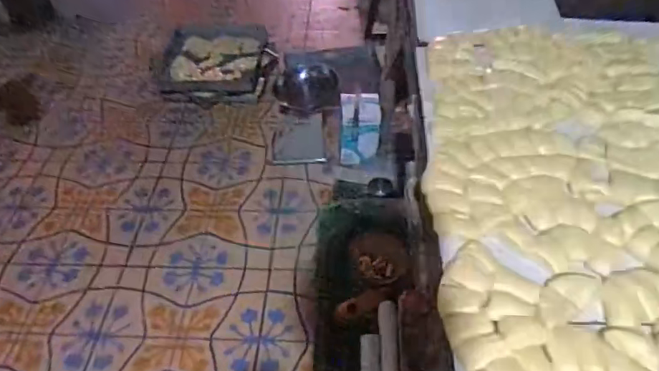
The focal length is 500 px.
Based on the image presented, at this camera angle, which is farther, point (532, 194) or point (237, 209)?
point (237, 209)

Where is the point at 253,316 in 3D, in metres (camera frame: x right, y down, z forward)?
(-0.235, 0.402, 1.534)

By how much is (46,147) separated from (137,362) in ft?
2.931

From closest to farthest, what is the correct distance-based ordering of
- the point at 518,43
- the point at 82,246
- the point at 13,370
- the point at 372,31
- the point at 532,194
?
the point at 532,194 → the point at 518,43 → the point at 13,370 → the point at 82,246 → the point at 372,31

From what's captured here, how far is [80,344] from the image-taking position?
1.536m

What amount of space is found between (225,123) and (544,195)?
1603 mm

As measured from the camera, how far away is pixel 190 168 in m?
1.879

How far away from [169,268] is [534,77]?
1315 mm

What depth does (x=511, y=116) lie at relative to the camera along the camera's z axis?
0.723m

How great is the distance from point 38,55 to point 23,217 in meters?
0.664

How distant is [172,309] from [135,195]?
0.496 metres

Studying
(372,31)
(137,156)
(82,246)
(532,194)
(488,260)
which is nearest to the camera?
(488,260)

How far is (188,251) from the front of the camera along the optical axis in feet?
5.582

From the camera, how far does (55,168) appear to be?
183.4 centimetres

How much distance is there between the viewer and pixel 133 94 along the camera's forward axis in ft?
7.184

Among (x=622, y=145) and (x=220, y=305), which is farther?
(x=220, y=305)

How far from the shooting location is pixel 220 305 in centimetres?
157.1

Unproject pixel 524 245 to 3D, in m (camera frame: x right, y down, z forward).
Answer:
(0.228, 0.070, 0.582)

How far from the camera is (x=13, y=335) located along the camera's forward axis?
1571mm

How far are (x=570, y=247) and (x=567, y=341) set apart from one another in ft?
0.407

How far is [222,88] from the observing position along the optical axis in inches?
90.46

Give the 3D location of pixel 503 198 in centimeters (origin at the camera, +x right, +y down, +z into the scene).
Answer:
(21.5, 1.6, 61.4)

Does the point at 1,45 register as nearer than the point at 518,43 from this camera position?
No
